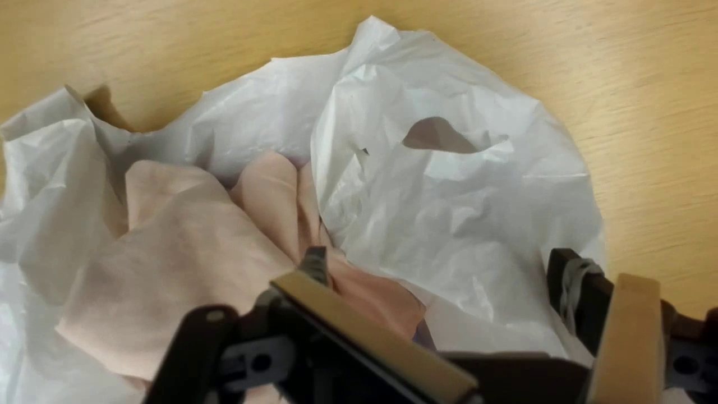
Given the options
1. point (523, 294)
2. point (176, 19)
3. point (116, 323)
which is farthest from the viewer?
point (176, 19)

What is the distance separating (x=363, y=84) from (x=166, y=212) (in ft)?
0.40

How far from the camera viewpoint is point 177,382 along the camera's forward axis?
81mm

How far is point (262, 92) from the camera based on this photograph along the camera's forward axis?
0.847 feet

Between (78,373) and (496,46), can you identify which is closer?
(78,373)

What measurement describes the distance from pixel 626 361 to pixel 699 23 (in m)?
0.27

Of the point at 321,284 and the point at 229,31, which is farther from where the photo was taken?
the point at 229,31

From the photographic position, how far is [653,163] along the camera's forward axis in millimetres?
280

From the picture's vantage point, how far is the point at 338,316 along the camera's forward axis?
3.83 inches

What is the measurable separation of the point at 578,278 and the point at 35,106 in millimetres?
301

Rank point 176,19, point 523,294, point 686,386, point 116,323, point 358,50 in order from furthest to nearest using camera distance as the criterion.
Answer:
point 176,19, point 358,50, point 116,323, point 523,294, point 686,386

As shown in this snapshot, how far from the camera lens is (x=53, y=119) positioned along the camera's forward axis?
249mm

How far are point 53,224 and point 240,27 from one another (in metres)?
0.15

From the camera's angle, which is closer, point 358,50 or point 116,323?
point 116,323

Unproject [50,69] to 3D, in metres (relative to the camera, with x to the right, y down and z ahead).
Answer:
(-0.201, -0.087, 0.267)

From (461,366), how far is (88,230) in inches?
8.72

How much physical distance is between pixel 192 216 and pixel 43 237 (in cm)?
6.9

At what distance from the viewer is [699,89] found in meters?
0.26

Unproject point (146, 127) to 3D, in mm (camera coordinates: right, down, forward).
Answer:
(-144, -52, 277)

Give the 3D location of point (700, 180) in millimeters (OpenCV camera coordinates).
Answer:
(233, -17, 283)

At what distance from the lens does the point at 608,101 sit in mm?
268

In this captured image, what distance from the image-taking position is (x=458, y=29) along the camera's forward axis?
0.839 ft

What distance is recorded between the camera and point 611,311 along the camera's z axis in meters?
0.10
